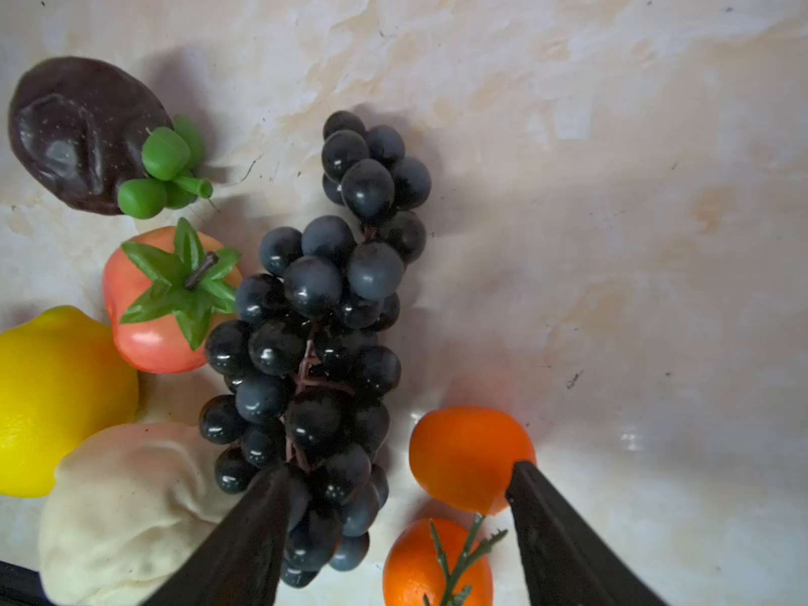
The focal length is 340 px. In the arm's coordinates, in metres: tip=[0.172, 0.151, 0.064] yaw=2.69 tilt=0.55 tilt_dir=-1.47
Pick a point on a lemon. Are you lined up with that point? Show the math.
Lemon: pixel (46, 386)
Going straight down, the gripper lands at: (423, 448)
Offset right in the picture ≈ -0.167 m
Offset up in the picture ≈ 0.009 m
Picture right, in the arm's axes = (cos(yaw), sin(yaw)) = (cos(2.69), sin(2.69)) = (-0.900, 0.436)
Picture up, in the arm's axes = (-sin(yaw), cos(yaw)) = (-0.436, -0.900)
Move = offset right · picture right + offset up · picture up = -0.167 · (-0.900, 0.436) + 0.009 · (-0.436, -0.900) = (0.146, -0.081) m
New position = tip + move = (0.172, 0.151) + (0.146, -0.081) = (0.318, 0.070) m
Distance to move = √(0.146² + (-0.081)²) = 0.167 m
Lined up (within 0.02 m)? 0.167 ≥ 0.02, so no
